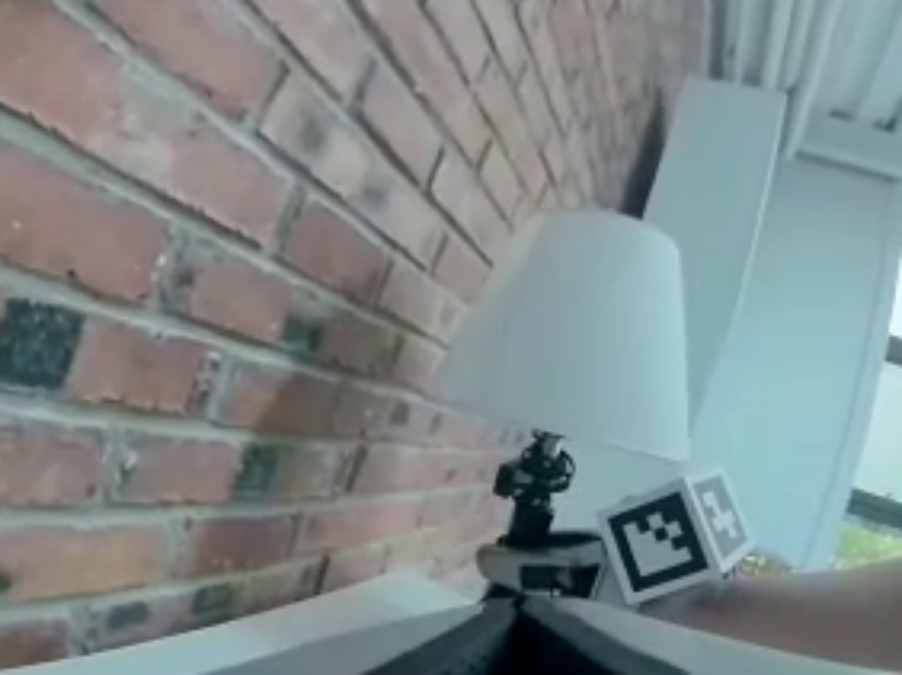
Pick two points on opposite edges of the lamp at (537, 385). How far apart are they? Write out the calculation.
Physical size ≈ 18.7 cm
Edge pixels: (433, 385), (686, 385)
Apparent size = 686 − 433 = 253 px
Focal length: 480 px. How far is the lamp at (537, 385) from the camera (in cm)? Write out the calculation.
Distance from the camera = focal length × physical size ÷ apparent size = 480 × 18.7 ÷ 253 = 35.5 cm
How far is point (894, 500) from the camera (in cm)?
200.5
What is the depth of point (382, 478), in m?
0.508
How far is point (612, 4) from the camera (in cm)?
68.7
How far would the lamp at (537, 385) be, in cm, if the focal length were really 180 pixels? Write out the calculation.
Distance from the camera = focal length × physical size ÷ apparent size = 180 × 18.7 ÷ 253 = 13.3 cm
